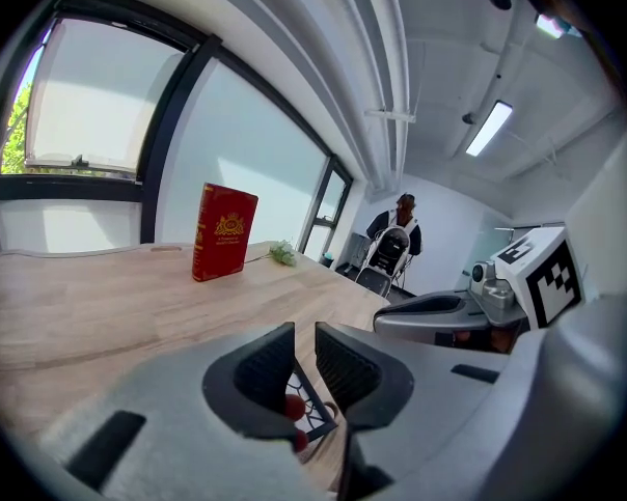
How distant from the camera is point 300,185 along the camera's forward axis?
162.1cm

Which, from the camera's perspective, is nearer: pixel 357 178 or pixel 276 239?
pixel 276 239

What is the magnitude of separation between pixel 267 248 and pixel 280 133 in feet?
3.27

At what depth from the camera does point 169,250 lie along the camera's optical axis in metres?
0.44

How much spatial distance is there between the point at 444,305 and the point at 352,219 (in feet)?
8.77

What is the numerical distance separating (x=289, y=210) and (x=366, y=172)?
59.84 inches

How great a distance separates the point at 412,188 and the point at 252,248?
3.55m

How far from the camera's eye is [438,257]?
2.79 m

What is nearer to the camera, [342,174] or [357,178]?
[342,174]

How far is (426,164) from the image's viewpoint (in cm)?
276.3

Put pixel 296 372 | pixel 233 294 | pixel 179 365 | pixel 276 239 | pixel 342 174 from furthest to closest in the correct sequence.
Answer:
pixel 342 174 > pixel 276 239 > pixel 233 294 > pixel 296 372 > pixel 179 365

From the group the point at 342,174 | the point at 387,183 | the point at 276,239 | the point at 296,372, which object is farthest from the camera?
the point at 387,183

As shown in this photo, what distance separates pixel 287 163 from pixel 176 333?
4.806 feet

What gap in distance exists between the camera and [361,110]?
104.6 centimetres

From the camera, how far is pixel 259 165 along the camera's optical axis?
108.7 centimetres

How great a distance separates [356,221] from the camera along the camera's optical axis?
9.249 ft

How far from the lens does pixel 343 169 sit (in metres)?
2.12

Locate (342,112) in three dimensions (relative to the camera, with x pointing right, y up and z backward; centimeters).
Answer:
(26.2, 119.7, -108.0)

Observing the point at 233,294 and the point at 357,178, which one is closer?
the point at 233,294

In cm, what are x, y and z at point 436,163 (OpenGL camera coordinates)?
(271.1, 188.1, -266.2)

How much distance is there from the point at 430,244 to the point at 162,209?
394.5cm

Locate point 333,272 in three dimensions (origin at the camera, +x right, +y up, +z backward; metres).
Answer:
(0.112, -0.120, -0.853)

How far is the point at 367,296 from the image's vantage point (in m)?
0.70
